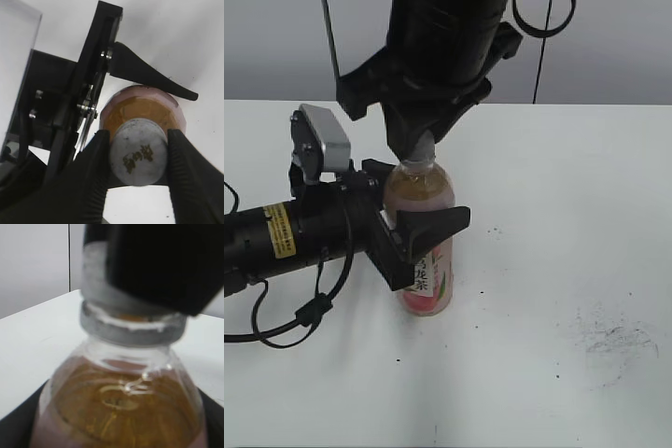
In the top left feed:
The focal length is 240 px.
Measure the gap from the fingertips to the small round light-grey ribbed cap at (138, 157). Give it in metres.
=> 0.012m.
